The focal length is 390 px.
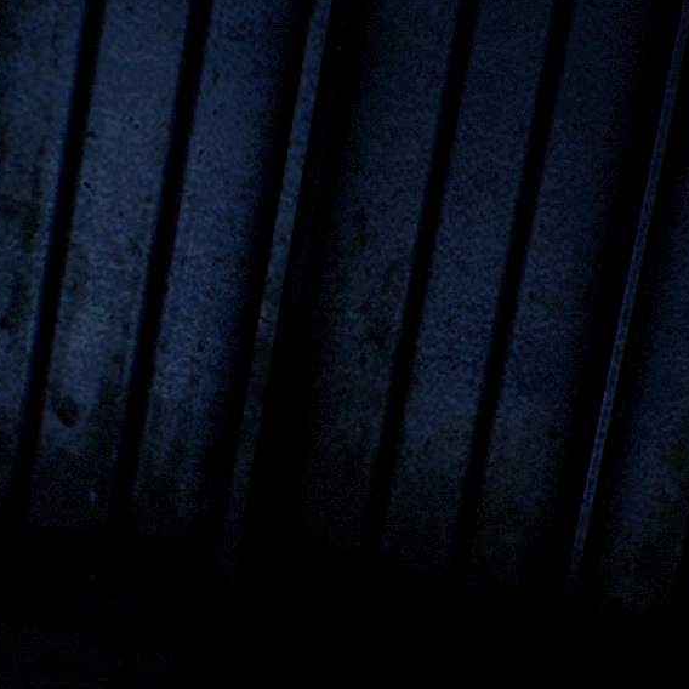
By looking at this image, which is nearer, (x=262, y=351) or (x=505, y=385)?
(x=262, y=351)

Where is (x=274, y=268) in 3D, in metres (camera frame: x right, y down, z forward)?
(-0.28, -0.30, 1.56)

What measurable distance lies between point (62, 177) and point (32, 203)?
165mm

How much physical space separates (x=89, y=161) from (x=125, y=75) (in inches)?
15.2

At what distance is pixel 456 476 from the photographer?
1.69m

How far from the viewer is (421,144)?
66.8 inches

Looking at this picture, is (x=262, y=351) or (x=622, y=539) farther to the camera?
(x=622, y=539)

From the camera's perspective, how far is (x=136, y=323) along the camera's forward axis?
167 cm

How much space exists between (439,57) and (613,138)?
83 centimetres

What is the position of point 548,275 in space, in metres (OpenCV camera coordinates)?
(0.90, -0.30, 1.70)

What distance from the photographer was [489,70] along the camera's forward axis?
1705 millimetres

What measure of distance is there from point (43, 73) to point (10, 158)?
37 centimetres

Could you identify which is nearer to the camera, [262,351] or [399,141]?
[262,351]

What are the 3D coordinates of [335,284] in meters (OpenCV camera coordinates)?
(-0.04, -0.26, 1.69)

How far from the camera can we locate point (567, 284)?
1704 millimetres

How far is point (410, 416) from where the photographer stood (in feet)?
5.54

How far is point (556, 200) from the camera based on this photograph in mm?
1706

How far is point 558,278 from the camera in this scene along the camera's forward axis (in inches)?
67.1

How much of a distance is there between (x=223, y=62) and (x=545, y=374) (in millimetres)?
1912

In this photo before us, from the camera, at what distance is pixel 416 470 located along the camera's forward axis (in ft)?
5.54

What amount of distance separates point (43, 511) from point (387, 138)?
218 centimetres
